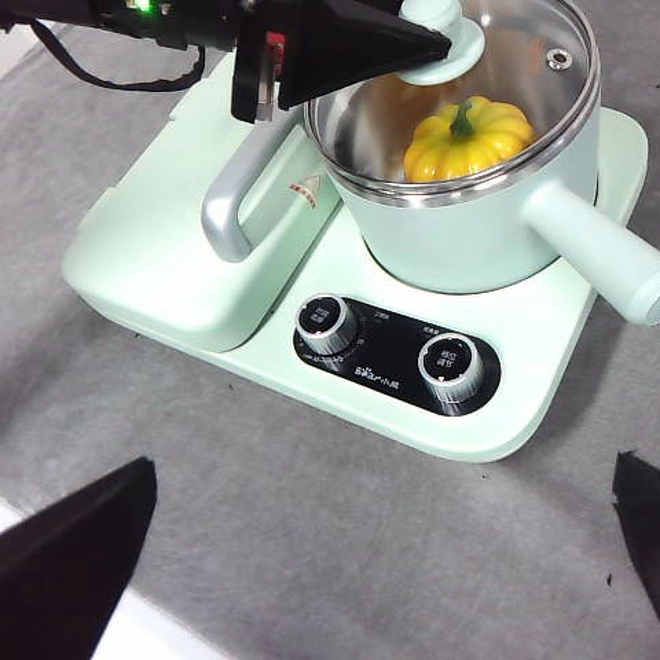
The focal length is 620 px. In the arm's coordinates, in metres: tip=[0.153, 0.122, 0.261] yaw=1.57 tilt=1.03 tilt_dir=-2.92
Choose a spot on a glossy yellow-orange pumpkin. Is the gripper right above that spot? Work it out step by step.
Glossy yellow-orange pumpkin: pixel (469, 138)
Where the gripper would land: (549, 655)
Offset right in the image ≈ 0.007 m (measured parallel to the ground, though from here the point appears left of the landing spot)
Offset up in the image ≈ 0.251 m
Image right, in the arm's axes = (cos(yaw), sin(yaw)) = (cos(1.57), sin(1.57)) = (0.001, 1.000)
Image up, in the arm's axes = (-sin(yaw), cos(yaw)) = (-1.000, 0.001)
Move = offset right * image right + offset up * image up = 0.007 * (0.001, 1.000) + 0.251 * (-1.000, 0.001) = (-0.251, 0.007) m
New position = tip + move = (0.153, 0.122) + (-0.251, 0.007) = (-0.098, 0.129) m
Length of the move = sqrt((-0.251)^2 + 0.007^2) = 0.251 m
Lined up (within 0.02 m)? 0.251 >= 0.02, so no
